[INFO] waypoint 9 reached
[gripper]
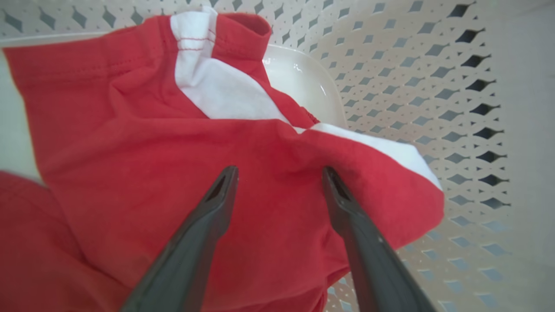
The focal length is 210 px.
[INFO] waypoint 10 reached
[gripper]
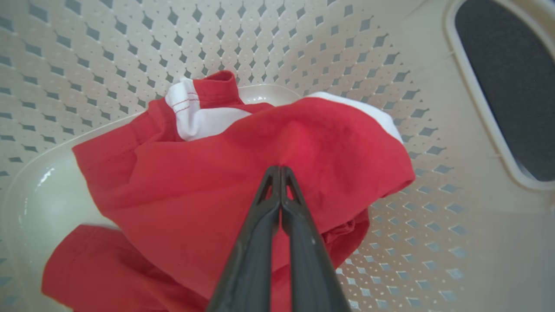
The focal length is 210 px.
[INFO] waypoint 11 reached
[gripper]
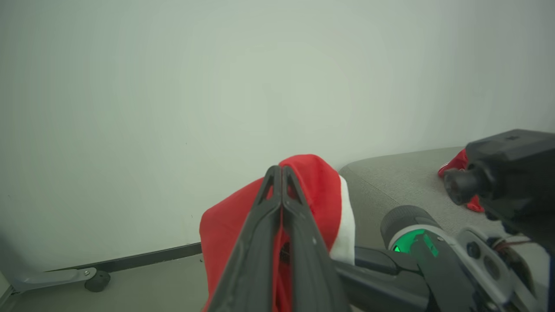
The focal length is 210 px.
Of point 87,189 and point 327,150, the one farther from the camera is point 327,150.
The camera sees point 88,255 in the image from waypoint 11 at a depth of 62.5 cm.
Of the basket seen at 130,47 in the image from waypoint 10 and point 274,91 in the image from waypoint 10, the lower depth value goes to the basket seen at 130,47 in the image from waypoint 10.
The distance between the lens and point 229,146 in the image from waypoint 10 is 13.0 cm.
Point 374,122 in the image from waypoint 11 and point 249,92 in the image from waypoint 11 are 50.1 cm apart.
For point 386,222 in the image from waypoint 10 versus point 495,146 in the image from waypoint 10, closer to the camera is point 495,146 in the image from waypoint 10.
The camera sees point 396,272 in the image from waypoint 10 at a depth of 13.6 cm.
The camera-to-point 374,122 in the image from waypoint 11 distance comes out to 81.1 cm.
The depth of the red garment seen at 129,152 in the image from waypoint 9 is 11.6 cm.
